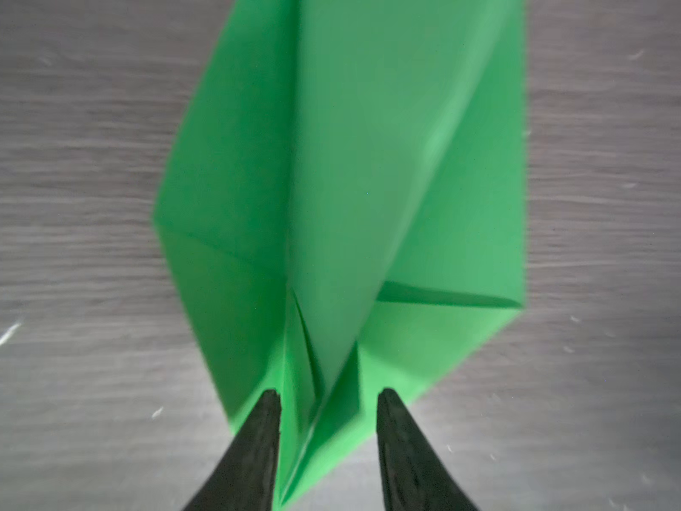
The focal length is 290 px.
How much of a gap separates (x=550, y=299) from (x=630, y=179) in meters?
0.056

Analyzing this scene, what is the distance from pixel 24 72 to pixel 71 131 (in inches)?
0.78

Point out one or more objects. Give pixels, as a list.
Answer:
- paper plane (341, 199)

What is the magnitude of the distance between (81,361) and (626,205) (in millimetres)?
229

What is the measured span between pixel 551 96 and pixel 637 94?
38mm

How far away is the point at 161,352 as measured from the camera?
0.359ft

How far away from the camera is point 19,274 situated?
9.5cm

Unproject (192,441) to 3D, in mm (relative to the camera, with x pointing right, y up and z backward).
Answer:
(-63, -73, -120)

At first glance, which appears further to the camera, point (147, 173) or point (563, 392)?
point (563, 392)

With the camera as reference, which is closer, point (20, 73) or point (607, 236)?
point (20, 73)

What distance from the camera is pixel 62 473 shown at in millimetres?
114

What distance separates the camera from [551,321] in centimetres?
13.4

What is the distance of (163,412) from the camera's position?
4.53 inches

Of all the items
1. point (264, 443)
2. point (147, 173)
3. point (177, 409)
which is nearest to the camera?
point (264, 443)

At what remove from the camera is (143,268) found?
3.99 inches

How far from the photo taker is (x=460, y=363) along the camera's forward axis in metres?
0.132

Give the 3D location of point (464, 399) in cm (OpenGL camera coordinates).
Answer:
(5.6, -6.1, -13.6)

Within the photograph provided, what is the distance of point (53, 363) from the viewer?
0.104 metres
